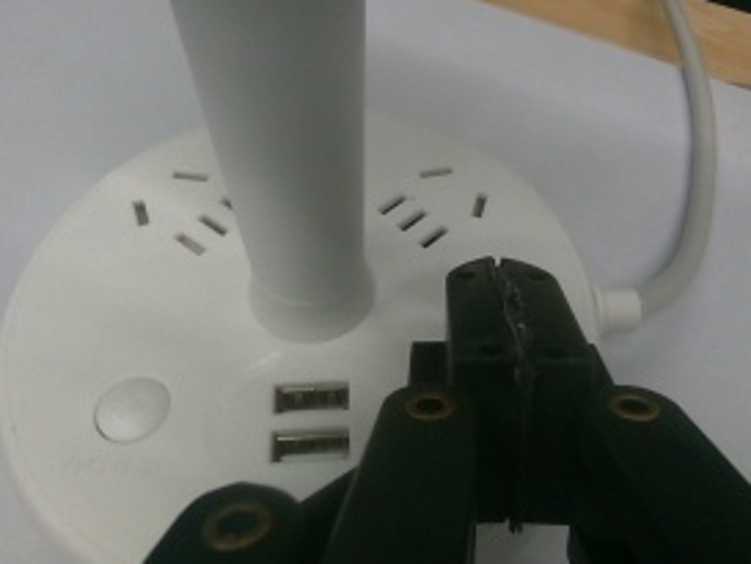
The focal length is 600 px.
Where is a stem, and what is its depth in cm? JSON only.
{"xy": [273, 119], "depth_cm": 7.4}
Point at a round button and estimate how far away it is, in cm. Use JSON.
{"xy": [130, 408], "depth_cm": 10.2}
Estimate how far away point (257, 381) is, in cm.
10.6
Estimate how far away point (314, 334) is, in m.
0.110
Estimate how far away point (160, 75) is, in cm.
19.8
